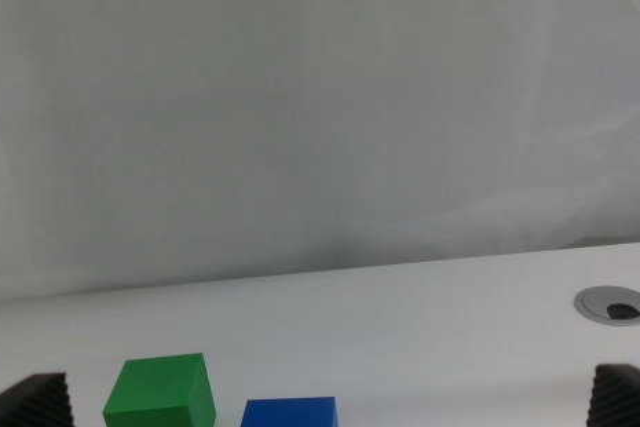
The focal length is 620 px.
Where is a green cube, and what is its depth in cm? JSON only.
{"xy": [158, 412], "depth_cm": 35.6}
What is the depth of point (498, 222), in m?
0.60
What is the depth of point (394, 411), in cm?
40.6
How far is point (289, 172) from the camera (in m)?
0.56
